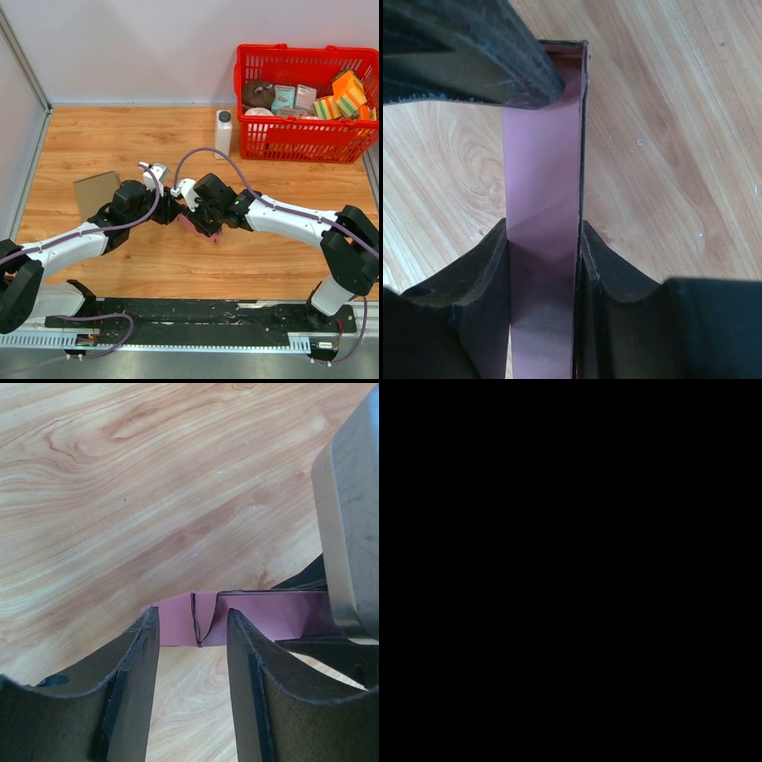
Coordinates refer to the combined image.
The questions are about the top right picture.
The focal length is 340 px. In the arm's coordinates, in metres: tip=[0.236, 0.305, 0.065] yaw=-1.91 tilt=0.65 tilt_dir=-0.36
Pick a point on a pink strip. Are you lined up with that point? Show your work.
Pink strip: at (542, 181)
Where the gripper would land if it went straight down: (528, 228)
Error right in the picture ≈ 0.006 m
Error up in the picture ≈ 0.030 m
Picture right, in the arm's axes = (cos(yaw), sin(yaw)) = (cos(-1.91), sin(-1.91)) = (-0.333, -0.943)
Picture up, in the arm's axes = (-sin(yaw), cos(yaw)) = (0.943, -0.333)
Move = error right * picture right + error up * picture up = 0.006 * (-0.333, -0.943) + 0.030 * (0.943, -0.333) = (0.026, -0.016) m
Goal = tip + move = (0.236, 0.305) + (0.026, -0.016) = (0.262, 0.289) m
Distance to move = sqrt(0.026^2 + (-0.016)^2) = 0.031 m
Lined up (within 0.02 m)? 0.031 >= 0.02, so no
